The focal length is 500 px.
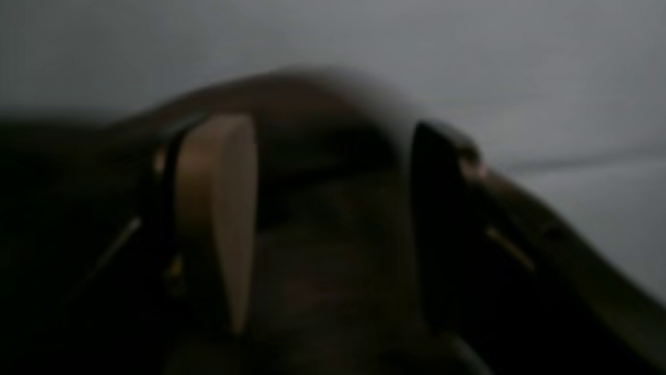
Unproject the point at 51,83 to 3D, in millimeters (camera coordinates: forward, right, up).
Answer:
(214, -121, 45)

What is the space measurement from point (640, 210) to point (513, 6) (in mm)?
123

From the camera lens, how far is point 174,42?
22.9cm

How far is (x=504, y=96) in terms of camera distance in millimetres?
253

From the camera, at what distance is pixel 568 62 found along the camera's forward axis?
0.266 m

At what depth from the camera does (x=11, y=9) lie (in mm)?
220

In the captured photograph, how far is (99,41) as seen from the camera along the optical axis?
0.223 metres

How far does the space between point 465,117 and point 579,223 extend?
75 millimetres

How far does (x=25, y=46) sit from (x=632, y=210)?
0.293m

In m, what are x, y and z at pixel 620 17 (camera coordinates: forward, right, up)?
(0.279, 0.160, 0.094)

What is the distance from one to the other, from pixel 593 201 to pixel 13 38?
0.913ft

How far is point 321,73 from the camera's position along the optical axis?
0.783 ft

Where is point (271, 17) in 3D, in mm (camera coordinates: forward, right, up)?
(241, -30, 82)

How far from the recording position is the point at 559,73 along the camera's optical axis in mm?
263

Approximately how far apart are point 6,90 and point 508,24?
0.241 m

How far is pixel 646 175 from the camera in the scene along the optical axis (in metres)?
0.258

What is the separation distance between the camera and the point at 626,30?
0.278 meters

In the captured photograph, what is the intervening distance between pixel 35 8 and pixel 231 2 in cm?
8.6
